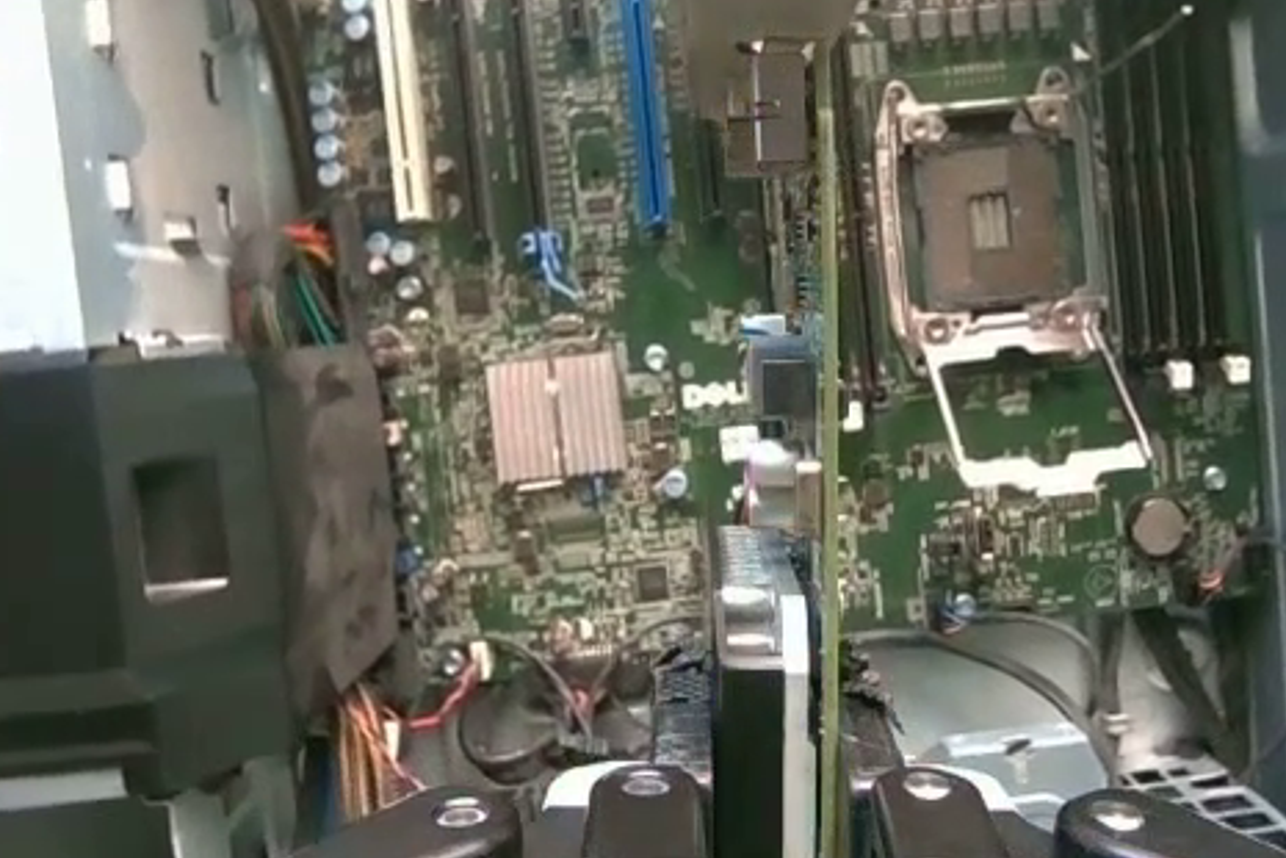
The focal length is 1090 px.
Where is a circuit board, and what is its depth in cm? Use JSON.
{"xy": [579, 275], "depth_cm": 37.8}
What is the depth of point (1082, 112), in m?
0.382
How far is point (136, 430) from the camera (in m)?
0.237
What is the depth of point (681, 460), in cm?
38.4
